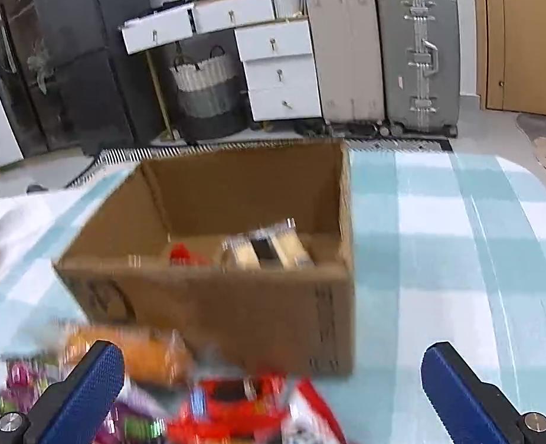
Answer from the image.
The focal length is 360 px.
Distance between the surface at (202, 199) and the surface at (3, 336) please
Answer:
The distance of the surface at (202, 199) from the surface at (3, 336) is about 12.3 inches.
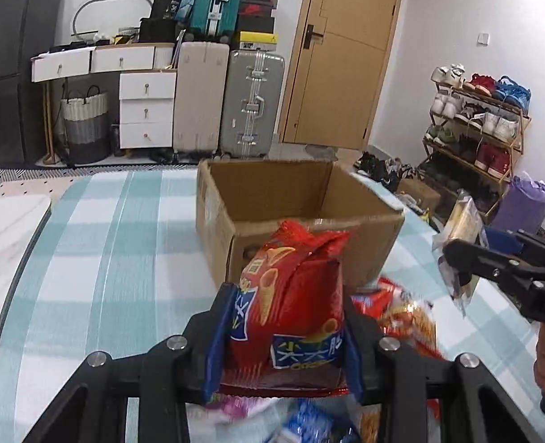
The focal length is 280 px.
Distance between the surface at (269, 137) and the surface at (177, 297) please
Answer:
The distance of the surface at (269, 137) from the surface at (177, 297) is about 82.2 inches.
